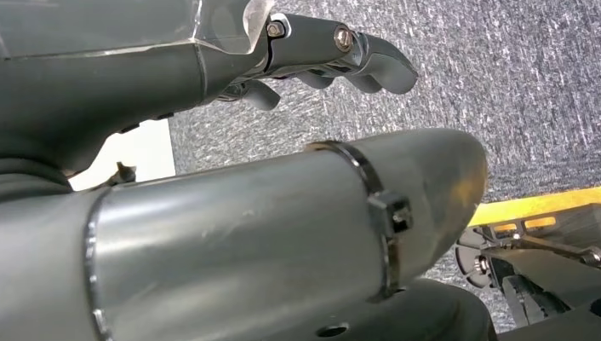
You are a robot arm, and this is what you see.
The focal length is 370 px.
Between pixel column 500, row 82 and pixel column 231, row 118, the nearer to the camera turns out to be pixel column 500, row 82.
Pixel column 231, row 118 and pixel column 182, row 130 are 244mm apart.
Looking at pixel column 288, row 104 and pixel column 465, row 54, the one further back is pixel column 288, row 104.
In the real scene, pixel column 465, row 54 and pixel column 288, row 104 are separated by 409mm, point to point.
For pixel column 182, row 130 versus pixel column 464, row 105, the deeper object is pixel column 182, row 130.
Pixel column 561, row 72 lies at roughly 505mm from the camera.
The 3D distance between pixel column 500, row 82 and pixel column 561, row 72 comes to 82mm.
